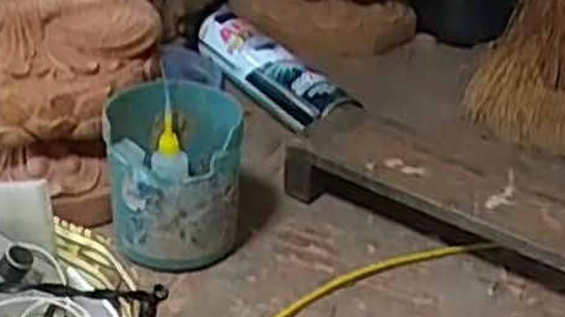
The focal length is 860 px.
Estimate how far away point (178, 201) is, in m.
0.666
